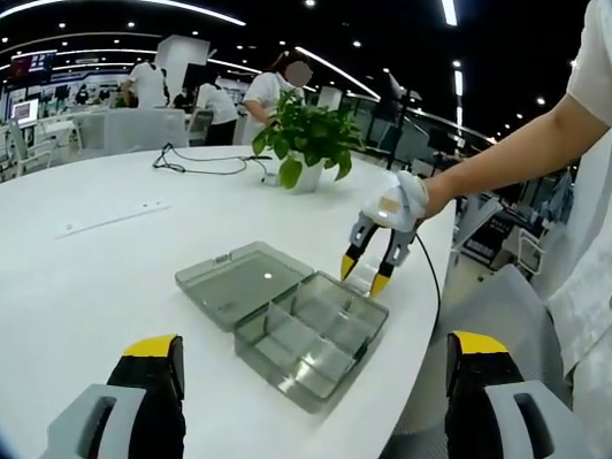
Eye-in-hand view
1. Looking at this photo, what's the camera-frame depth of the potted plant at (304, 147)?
About 68.2 centimetres from the camera.
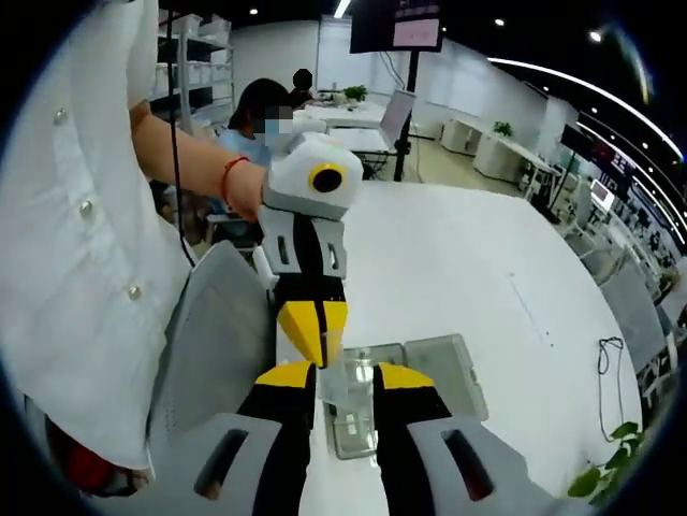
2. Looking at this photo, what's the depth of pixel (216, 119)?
About 209.4 centimetres from the camera.
